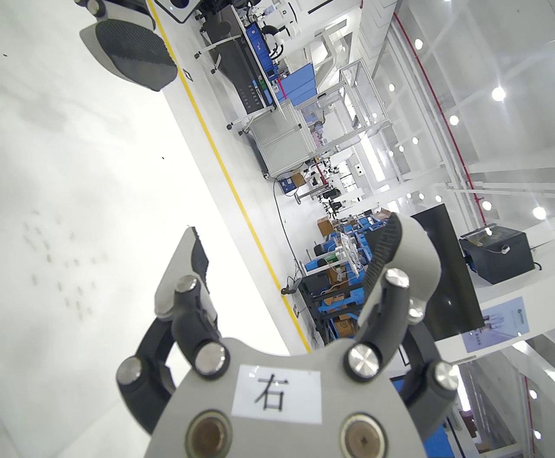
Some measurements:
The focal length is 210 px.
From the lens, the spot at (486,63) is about 3.0 metres away.
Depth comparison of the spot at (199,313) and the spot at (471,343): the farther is the spot at (471,343).
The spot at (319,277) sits 2.6 metres from the camera.
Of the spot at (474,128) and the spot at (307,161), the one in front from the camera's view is the spot at (307,161).
